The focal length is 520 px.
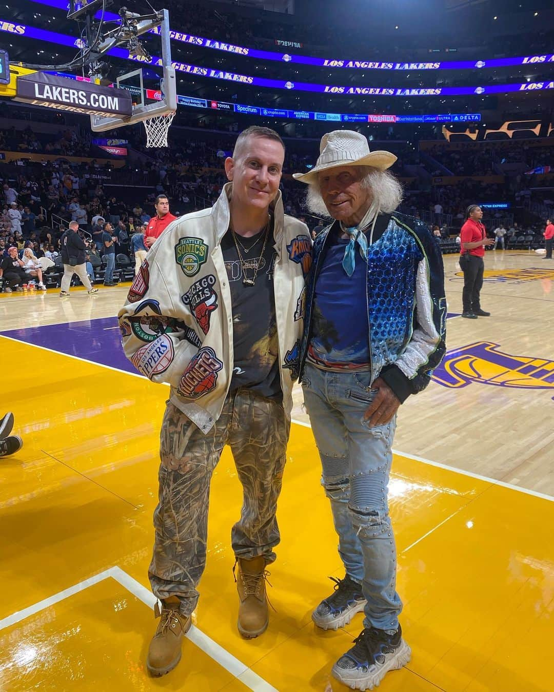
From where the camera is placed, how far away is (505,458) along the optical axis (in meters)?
3.73

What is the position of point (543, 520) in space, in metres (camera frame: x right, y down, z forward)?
(1.49, 0.97, 2.91)

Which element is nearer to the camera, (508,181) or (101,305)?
(101,305)

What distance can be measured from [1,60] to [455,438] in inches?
220

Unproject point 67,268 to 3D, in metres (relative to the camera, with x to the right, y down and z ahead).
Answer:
(-4.94, -1.84, 12.33)

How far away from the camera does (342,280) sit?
1.91 m

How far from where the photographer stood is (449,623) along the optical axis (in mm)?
2191

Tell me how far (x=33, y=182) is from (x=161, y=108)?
1758 centimetres

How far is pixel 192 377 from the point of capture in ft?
6.25

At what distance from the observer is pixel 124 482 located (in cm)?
349

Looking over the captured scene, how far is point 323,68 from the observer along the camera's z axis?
117 ft

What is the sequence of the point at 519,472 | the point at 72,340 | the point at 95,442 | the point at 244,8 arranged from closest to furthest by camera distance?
the point at 519,472 → the point at 95,442 → the point at 72,340 → the point at 244,8

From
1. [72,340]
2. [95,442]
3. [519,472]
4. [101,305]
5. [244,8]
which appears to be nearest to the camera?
[519,472]

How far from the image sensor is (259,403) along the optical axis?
205cm

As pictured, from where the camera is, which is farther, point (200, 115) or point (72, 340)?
point (200, 115)

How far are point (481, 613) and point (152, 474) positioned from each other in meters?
2.23

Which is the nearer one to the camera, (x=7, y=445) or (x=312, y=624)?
(x=312, y=624)

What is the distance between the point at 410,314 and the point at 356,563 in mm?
1093

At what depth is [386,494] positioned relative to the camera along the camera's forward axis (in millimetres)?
1899

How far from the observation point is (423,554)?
2.64m

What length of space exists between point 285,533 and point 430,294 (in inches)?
65.3

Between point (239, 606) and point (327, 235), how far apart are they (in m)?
1.67

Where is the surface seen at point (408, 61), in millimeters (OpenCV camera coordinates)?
(9466, -20501, 37500)
